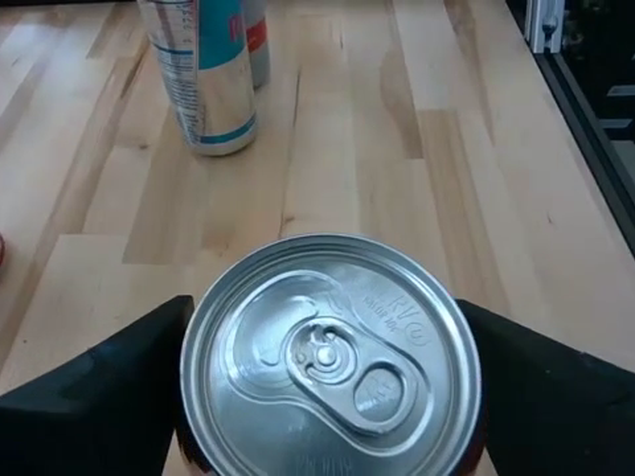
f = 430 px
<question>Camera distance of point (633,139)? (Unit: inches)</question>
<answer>~20.9in</answer>
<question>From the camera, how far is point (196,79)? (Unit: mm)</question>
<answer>~231mm</answer>
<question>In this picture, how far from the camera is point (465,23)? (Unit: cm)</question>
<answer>~37.5cm</answer>
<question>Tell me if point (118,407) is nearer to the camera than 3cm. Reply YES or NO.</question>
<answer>NO</answer>
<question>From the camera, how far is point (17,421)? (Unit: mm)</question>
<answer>~42mm</answer>
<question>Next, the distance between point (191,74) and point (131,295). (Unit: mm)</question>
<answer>~123mm</answer>
